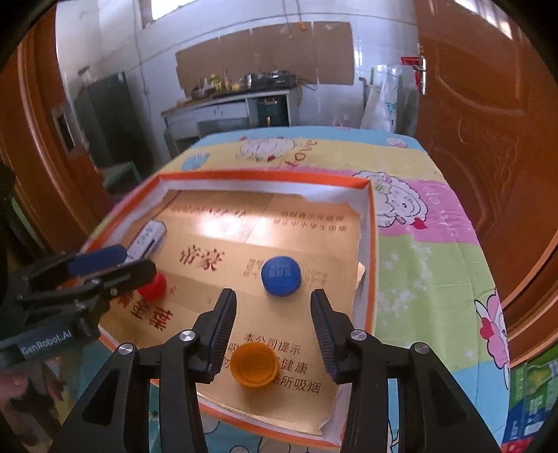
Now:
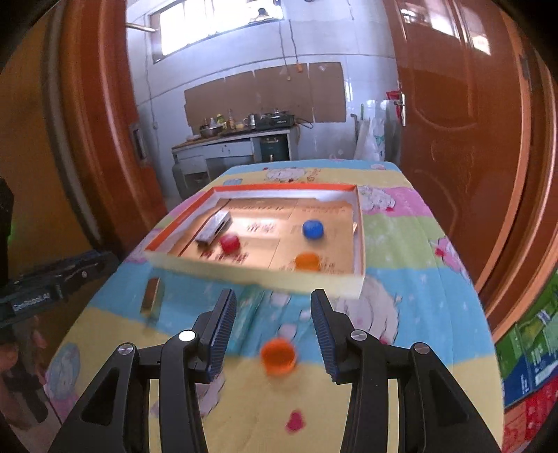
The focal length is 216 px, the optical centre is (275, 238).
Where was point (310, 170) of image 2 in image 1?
[302, 142]
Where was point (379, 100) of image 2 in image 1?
[392, 66]
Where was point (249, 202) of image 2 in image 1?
[202, 198]
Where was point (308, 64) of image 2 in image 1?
[312, 23]
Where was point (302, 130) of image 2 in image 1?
[304, 91]
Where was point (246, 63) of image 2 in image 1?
[242, 21]
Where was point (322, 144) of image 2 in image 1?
[326, 107]
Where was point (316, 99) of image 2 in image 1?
[321, 60]
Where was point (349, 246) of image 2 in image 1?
hidden
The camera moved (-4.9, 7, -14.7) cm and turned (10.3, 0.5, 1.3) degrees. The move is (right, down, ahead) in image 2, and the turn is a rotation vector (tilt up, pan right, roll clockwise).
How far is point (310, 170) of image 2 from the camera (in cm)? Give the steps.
Match in image 1: (302, 142)
Lens distortion: too large to triangulate
Estimated depth ≈ 55.4 cm
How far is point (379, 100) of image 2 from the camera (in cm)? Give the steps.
Match in image 1: (392, 66)
Lens distortion: too large to triangulate
Estimated depth ≈ 165.3 cm
